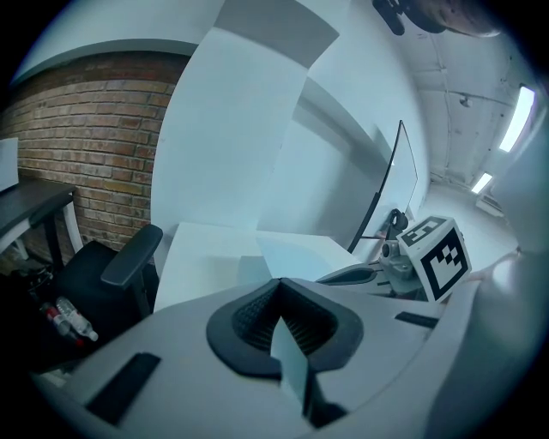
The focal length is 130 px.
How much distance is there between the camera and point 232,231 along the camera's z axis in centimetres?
47.5

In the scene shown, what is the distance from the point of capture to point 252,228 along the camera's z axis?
0.547 meters

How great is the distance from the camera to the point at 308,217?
93.3cm

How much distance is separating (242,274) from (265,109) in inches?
20.79

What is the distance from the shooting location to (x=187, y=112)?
28.4cm

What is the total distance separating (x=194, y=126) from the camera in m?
0.312

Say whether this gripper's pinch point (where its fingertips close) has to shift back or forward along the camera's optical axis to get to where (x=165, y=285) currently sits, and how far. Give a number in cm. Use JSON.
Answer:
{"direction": "forward", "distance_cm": 7.7}

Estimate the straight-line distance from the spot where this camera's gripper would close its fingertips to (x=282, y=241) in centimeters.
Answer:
44.4

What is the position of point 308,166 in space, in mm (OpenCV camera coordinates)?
(198, -308, 758)

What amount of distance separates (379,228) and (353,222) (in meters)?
0.318

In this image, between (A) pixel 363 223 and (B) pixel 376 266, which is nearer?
(B) pixel 376 266

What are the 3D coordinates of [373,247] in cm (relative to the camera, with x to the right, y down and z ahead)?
(171.3, 54.5, 193.9)

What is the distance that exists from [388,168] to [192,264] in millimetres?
1113

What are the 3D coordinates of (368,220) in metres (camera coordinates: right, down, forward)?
(0.611, 0.028, 0.754)

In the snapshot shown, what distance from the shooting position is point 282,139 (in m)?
0.447

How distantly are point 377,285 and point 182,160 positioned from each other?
536 millimetres

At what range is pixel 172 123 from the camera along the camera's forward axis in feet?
0.915

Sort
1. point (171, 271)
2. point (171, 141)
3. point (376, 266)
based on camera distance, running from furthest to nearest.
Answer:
point (171, 141) → point (171, 271) → point (376, 266)

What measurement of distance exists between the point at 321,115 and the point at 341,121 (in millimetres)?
138

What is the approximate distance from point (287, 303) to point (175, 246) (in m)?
0.344

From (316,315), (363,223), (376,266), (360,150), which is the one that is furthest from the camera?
(360,150)

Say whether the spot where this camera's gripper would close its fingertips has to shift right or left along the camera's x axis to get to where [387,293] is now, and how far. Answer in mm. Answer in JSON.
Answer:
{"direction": "right", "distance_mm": 109}

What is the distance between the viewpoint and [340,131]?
0.742 metres

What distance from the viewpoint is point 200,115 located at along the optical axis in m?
0.304

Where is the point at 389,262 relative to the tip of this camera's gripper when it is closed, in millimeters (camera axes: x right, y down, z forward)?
(134, 5, 16)

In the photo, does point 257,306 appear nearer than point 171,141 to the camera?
Yes
